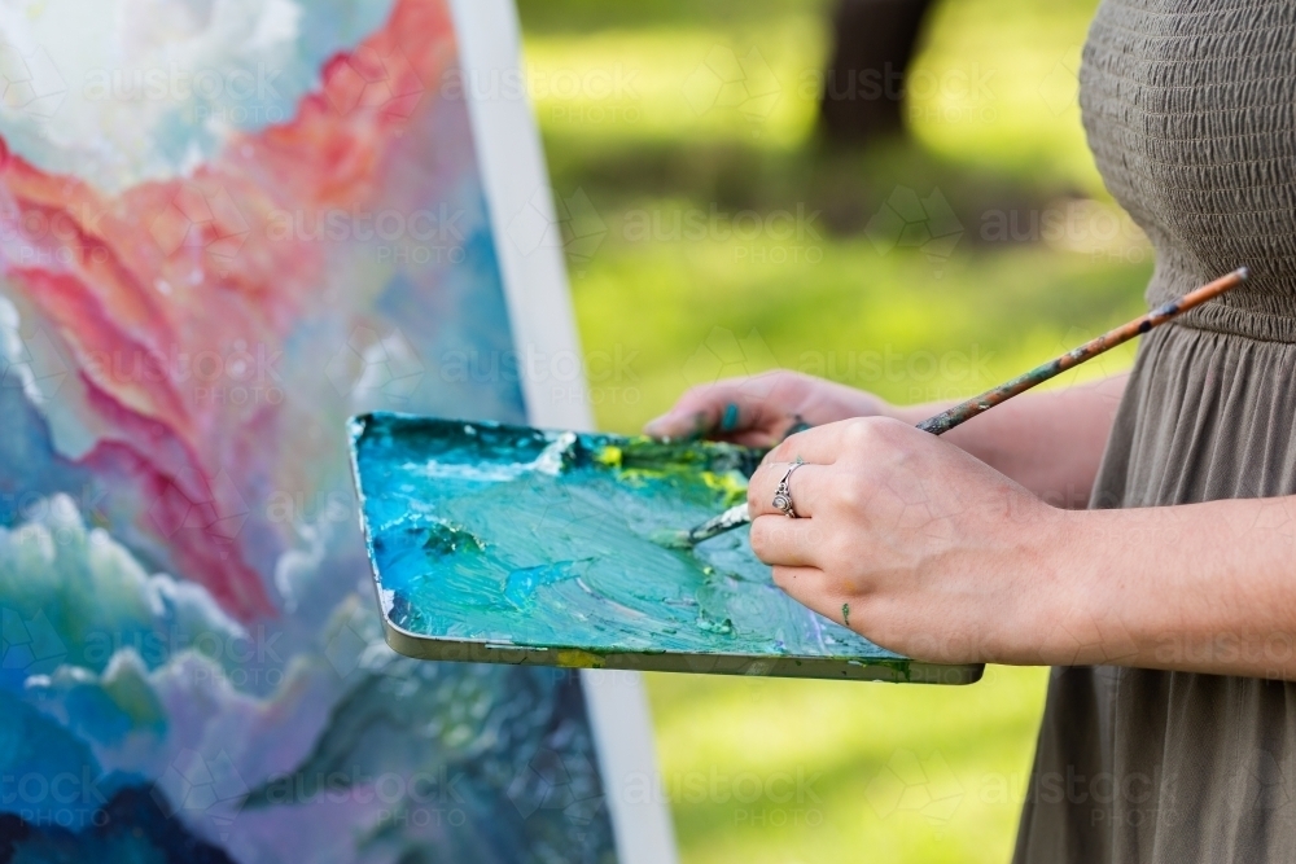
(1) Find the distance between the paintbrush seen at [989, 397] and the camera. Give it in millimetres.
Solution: 886mm.
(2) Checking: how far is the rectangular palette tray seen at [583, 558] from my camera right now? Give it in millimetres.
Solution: Somewhere near 970mm.
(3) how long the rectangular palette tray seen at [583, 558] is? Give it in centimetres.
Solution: Estimated 31.6cm.
